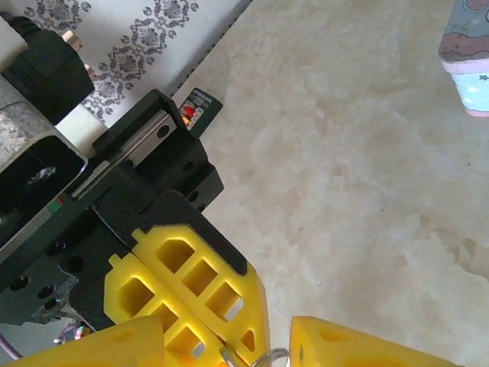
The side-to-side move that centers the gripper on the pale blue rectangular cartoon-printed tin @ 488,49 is 17.1 cm right.
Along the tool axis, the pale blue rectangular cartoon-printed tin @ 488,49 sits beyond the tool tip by 19.5 cm.
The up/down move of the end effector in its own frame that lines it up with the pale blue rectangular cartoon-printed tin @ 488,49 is 4.5 cm up.
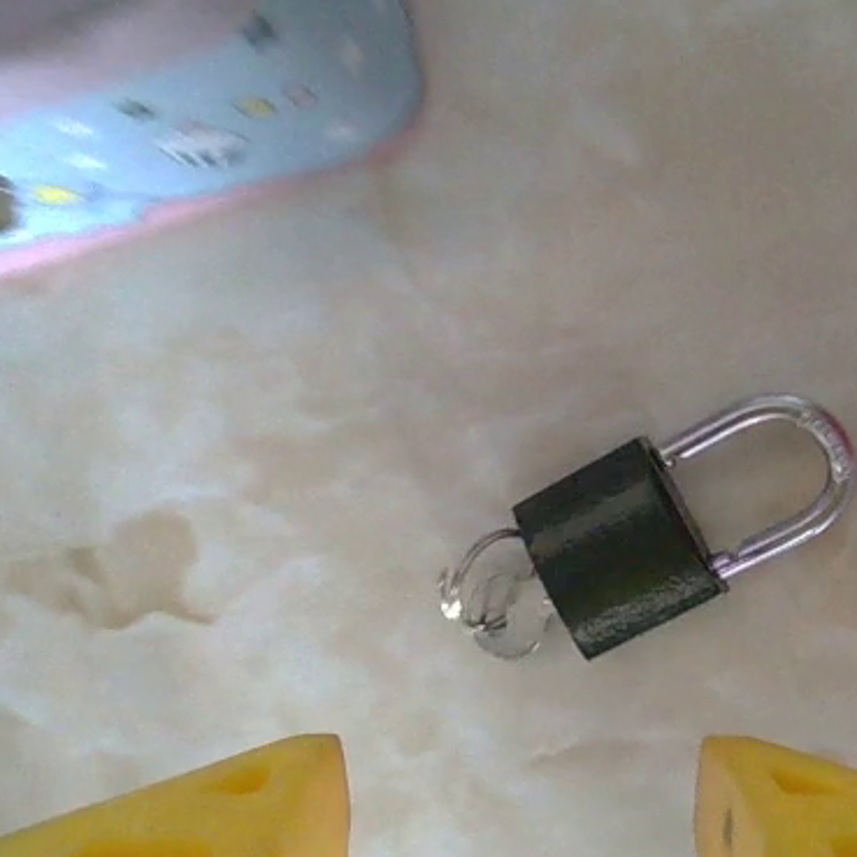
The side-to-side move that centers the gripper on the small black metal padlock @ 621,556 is 1.7 cm right.
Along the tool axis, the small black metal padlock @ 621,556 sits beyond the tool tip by 6.6 cm.
